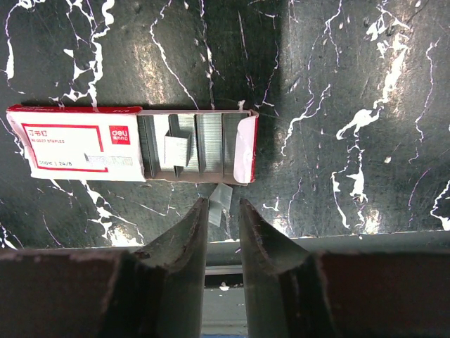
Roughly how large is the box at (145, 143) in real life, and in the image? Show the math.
Physical size ≈ 12.3 cm
Edges: (21, 140), (254, 147)
Apparent size = √((254 − 21)² + (147 − 140)²) = 233 px
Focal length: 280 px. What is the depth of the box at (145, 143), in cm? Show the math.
Depth = focal length × physical size / apparent size = 280 × 12.3 / 233 = 14.8 cm
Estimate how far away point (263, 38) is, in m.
0.126
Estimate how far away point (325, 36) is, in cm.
12.4
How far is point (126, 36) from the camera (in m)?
0.128
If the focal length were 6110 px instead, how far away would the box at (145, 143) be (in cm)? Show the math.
Depth = focal length × physical size / apparent size = 6110 × 12.3 / 233 = 322.5 cm
